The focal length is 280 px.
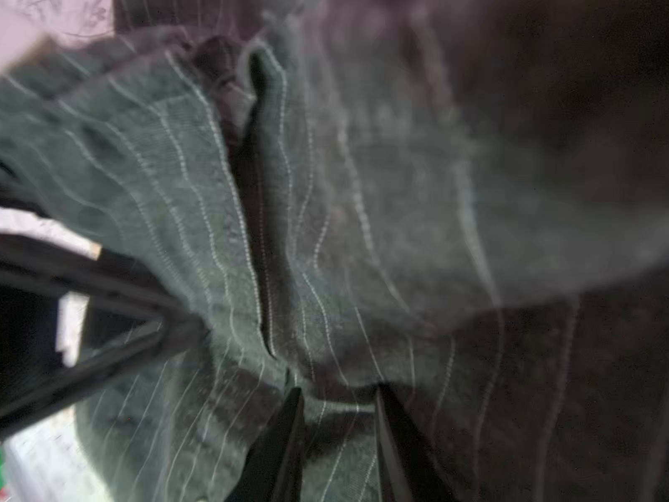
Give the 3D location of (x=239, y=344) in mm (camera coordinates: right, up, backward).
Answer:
(-40, -37, -122)

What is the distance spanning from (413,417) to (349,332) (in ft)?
0.110

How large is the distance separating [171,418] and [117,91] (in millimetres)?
139

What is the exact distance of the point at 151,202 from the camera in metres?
0.092

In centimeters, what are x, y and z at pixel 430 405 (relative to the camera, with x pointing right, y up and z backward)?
(3.2, -4.7, -9.2)

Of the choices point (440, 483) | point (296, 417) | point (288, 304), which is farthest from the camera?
point (288, 304)

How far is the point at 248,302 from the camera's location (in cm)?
10.9

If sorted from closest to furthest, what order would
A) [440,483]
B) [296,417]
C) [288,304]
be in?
[440,483] → [296,417] → [288,304]

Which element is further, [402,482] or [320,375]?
[320,375]

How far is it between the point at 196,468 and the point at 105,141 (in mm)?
137

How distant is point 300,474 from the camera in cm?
9.2

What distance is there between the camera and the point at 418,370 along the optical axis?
0.311 ft

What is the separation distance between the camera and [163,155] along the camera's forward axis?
80 mm

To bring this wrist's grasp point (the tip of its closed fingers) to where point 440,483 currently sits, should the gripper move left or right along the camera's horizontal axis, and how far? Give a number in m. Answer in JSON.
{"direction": "right", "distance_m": 0.021}

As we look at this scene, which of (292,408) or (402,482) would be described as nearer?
(402,482)

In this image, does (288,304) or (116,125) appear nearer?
(116,125)

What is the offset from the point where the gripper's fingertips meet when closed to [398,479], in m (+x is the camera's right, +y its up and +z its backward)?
(0.014, 0.000, 0.032)

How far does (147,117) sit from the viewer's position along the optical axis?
7.4 cm

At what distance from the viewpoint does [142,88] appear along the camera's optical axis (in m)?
0.069

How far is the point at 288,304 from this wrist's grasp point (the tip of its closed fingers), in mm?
37

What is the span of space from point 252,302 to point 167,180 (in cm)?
4.8

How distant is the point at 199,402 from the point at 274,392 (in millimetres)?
42

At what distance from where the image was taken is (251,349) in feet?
0.389

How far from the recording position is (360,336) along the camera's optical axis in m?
0.101

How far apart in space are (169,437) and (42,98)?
0.144 m

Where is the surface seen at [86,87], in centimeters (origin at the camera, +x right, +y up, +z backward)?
(-6.3, 3.9, -7.2)
